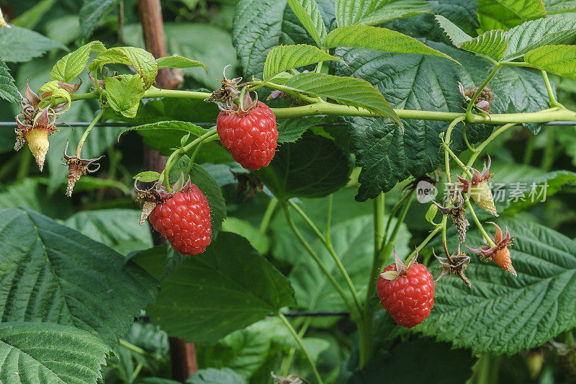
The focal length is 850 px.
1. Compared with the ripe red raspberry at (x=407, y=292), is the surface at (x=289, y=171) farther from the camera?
yes
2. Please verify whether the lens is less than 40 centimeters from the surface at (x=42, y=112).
yes
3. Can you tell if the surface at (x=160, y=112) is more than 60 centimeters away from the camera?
no
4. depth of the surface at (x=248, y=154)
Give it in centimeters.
26.2 centimeters
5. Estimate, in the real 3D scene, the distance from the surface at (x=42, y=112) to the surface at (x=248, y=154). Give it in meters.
0.064 meters
